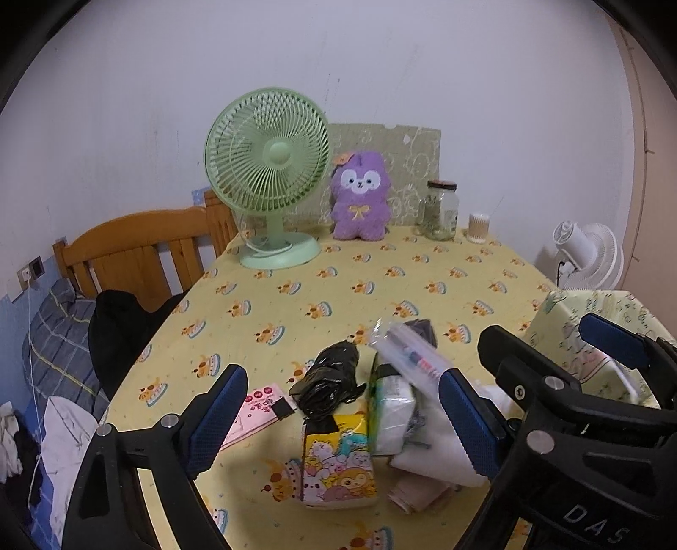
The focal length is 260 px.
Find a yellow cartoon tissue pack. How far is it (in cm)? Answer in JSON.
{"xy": [339, 461], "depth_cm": 15.4}
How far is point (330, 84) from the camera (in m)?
0.486
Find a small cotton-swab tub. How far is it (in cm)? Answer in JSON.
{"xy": [478, 229], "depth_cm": 56.7}
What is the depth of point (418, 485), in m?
0.141
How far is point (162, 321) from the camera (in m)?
0.708
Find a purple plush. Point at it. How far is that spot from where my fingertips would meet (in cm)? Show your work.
Where the fingertips would meet: pixel (341, 364), depth ≈ 13.1 cm
Purple plush: pixel (360, 199), depth ≈ 54.9 cm
Forward = object depth − fingertip depth = 54.9 − 13.1 = 41.8 cm
Right of the fingertips ≈ 4.2 cm
Down from the fingertips ≈ -24.9 cm
Straight-line distance = √(forward² + right² + down²) = √(41.8² + 4.2² + (-24.9)²) = 48.8 cm
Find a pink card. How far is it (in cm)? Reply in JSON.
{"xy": [258, 411], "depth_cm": 20.7}
